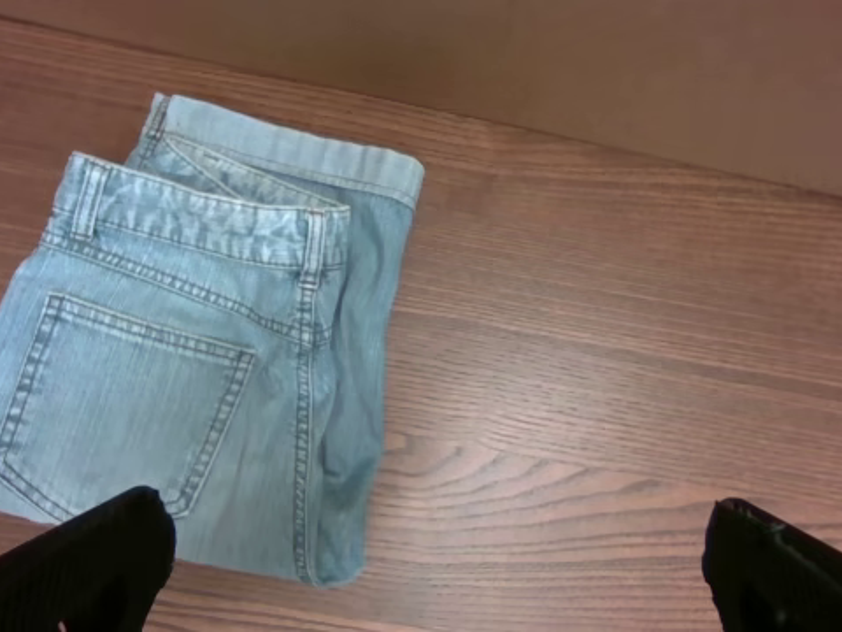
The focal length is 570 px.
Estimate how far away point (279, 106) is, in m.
0.44
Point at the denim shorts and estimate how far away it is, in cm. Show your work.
Position in the image: (193, 404)
Opposite edges: (8, 283), (384, 379)
Span in pixels = √((384 − 8)² + (379 − 283)²) = 388 px
Real span ≈ 24.4 cm
Depth = focal length × real span ÷ span in pixels = 570 × 24.4 ÷ 388 = 35.8 cm
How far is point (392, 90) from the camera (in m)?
0.44
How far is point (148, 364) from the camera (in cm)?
35.4
